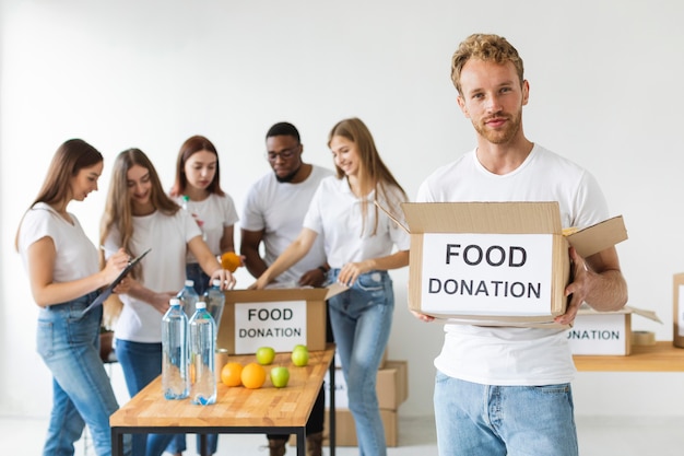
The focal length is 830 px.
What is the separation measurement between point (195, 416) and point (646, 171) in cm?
342

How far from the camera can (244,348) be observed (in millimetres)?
2957

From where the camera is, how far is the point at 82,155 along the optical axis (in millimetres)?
2986

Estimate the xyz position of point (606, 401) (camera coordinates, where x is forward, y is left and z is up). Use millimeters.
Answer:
(4770, -1528, -1002)

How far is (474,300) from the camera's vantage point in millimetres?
1566

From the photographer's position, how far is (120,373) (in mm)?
5004

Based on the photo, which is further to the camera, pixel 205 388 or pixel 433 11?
pixel 433 11

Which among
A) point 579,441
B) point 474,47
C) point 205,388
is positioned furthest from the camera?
point 579,441

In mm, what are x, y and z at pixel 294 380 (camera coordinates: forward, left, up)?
(2600, 149, -477)

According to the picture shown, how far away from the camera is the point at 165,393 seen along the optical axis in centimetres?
236

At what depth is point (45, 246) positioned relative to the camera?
9.43 feet

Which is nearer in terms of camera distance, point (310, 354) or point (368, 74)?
point (310, 354)

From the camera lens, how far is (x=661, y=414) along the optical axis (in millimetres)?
4746

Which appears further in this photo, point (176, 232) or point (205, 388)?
point (176, 232)

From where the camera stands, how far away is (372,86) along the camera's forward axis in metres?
4.84

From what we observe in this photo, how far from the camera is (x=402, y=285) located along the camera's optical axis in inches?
191

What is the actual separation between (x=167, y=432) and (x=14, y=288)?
3.21 meters

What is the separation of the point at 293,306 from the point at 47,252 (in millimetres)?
879

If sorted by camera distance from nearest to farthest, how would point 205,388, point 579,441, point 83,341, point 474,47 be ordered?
point 474,47, point 205,388, point 83,341, point 579,441

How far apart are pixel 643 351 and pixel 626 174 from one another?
1.91m

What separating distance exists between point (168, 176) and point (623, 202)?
104 inches

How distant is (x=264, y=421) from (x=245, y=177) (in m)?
2.91

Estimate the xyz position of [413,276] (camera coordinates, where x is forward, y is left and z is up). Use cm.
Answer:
(161, -14, -9)
